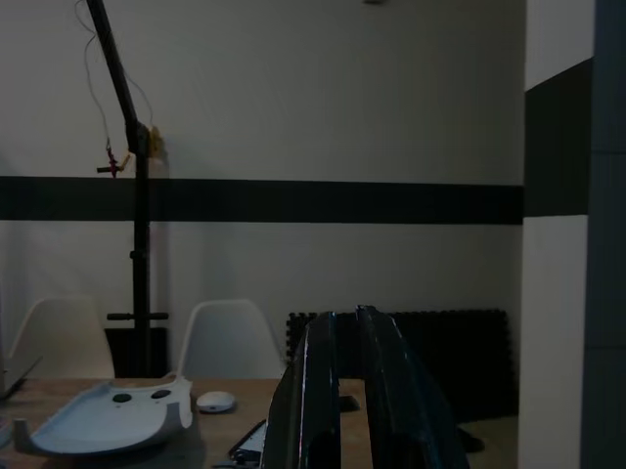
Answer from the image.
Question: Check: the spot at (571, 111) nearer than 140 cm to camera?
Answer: Yes

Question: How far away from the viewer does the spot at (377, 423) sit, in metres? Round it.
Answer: Roughly 0.07 m

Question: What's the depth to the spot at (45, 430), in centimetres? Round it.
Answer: Roughly 54 cm

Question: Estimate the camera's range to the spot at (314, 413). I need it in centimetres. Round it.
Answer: Roughly 7 cm

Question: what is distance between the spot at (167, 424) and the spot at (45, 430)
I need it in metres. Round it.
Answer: Roughly 0.19 m

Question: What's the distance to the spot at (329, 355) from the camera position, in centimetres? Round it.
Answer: Roughly 8 cm

